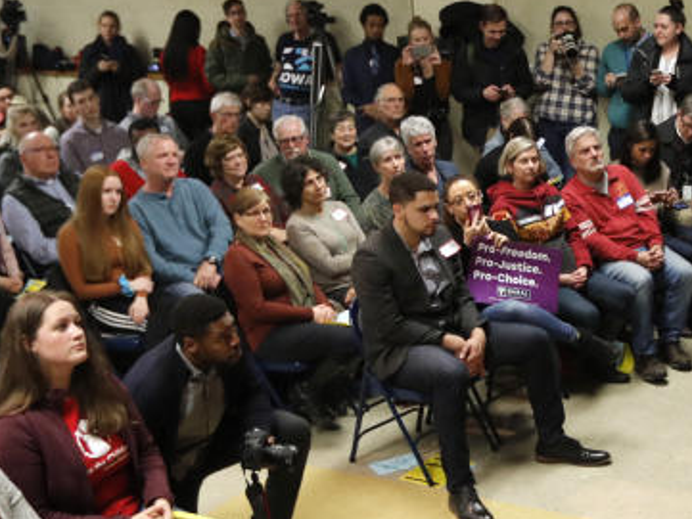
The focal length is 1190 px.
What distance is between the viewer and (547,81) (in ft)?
27.8

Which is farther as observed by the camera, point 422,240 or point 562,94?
point 562,94

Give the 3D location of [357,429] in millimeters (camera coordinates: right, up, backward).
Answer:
(51, -670, -4691)

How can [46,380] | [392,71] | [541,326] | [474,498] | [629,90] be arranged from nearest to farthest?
1. [46,380]
2. [474,498]
3. [541,326]
4. [629,90]
5. [392,71]

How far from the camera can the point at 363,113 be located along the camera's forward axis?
808cm

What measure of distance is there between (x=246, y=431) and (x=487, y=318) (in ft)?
4.71

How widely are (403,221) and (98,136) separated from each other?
359 centimetres

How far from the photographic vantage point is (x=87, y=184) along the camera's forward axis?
503cm

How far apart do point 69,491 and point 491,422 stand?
222cm

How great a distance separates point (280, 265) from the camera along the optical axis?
484cm

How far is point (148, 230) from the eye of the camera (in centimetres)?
541

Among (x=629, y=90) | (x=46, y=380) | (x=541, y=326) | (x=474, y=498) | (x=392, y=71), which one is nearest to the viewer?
(x=46, y=380)

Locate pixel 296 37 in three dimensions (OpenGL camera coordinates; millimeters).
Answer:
(-365, 1738, -9537)

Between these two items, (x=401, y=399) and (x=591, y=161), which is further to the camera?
(x=591, y=161)

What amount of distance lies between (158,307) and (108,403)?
1930mm

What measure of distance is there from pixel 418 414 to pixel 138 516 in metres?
2.21

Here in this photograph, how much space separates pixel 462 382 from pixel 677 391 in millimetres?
1536

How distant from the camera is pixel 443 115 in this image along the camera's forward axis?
891cm

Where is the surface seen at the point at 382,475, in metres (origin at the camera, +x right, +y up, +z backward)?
(0.14, -0.83, -4.54)

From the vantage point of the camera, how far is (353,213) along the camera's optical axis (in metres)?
5.85

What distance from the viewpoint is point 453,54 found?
8.96m

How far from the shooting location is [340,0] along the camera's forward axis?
9938mm
